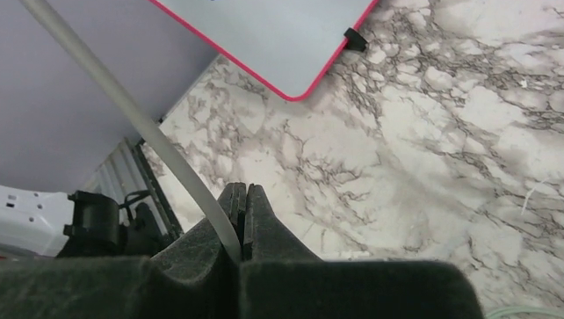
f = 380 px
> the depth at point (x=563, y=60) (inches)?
Maybe 15 inches.
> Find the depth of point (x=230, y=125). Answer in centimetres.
60 centimetres.
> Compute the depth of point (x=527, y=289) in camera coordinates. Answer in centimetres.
The camera is 31 centimetres from point (x=527, y=289).
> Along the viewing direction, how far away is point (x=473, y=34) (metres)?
The depth is 0.44 metres.
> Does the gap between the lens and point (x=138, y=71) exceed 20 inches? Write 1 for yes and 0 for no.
1
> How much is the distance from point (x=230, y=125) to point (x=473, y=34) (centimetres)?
I get 35 centimetres.
